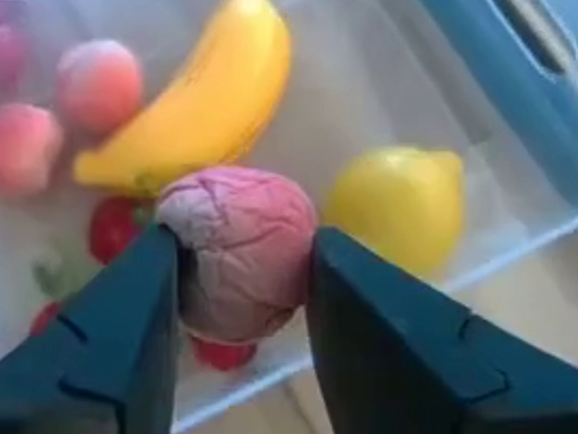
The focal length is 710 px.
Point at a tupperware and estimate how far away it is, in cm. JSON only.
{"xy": [464, 59], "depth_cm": 27.7}
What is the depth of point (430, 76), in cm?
27.8
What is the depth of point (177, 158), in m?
0.231
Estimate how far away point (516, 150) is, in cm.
26.7
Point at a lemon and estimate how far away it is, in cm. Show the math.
Location: (393, 204)
Opposite edges: (345, 166), (463, 229)
Apparent size = √((463 − 345)² + (229 − 166)²) = 134 px
True size ≈ 4.1 cm
Depth = focal length × true size ÷ apparent size = 710 × 4.1 ÷ 134 = 21.7 cm
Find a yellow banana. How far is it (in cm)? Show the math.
Location: (201, 124)
Opposite edges: (125, 191), (285, 24)
Apparent size = √((285 − 125)² + (191 − 24)²) = 231 px
True size ≈ 8.2 cm
Depth = focal length × true size ÷ apparent size = 710 × 8.2 ÷ 231 = 25.2 cm
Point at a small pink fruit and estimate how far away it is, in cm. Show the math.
Location: (18, 137)
Opposite edges: (17, 104), (17, 197)
Apparent size = 197 − 104 = 93 px
True size ≈ 3.2 cm
Depth = focal length × true size ÷ apparent size = 710 × 3.2 ÷ 93 = 24.4 cm
